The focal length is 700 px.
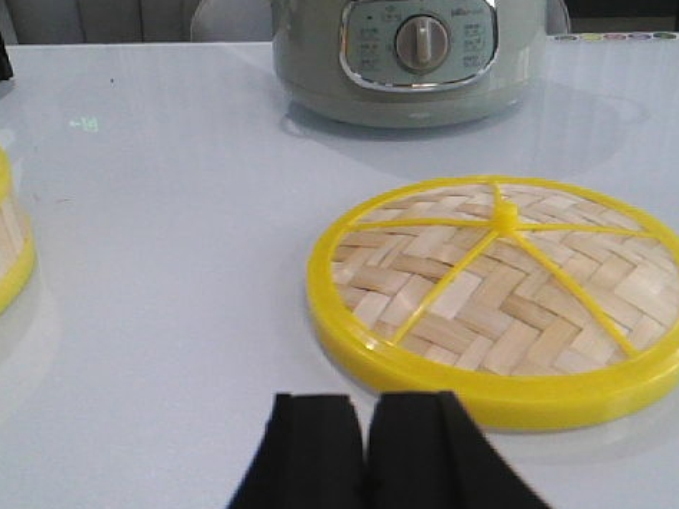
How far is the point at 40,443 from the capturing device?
1.058 ft

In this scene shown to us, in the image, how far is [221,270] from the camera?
43.7 centimetres

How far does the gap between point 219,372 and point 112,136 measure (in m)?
0.34

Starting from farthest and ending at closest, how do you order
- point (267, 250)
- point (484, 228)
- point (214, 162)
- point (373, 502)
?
point (214, 162) > point (267, 250) > point (484, 228) > point (373, 502)

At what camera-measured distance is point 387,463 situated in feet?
0.31

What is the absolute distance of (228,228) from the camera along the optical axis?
479 mm

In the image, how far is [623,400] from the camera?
31.3 cm

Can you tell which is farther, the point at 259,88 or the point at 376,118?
the point at 259,88

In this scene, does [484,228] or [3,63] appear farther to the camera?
[3,63]

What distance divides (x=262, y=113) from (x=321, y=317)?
33.8 cm

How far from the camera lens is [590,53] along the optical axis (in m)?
0.77

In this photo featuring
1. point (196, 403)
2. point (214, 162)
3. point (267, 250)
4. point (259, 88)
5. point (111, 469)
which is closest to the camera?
point (111, 469)

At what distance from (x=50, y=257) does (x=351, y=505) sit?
16.41 inches

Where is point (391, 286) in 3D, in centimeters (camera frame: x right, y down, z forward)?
(2.7, 1.6, 36.7)

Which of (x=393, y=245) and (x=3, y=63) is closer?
(x=393, y=245)

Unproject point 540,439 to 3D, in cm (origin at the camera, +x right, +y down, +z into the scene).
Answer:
(8.9, 8.2, 31.2)

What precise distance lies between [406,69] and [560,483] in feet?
1.13

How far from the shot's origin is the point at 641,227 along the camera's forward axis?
0.42 meters

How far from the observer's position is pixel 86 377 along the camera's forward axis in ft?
1.18

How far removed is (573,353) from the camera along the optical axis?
0.32 meters

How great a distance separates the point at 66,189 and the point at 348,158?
0.22 metres

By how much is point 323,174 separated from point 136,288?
18.2 cm

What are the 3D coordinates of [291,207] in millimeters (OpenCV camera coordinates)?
(-34, -34, 501)
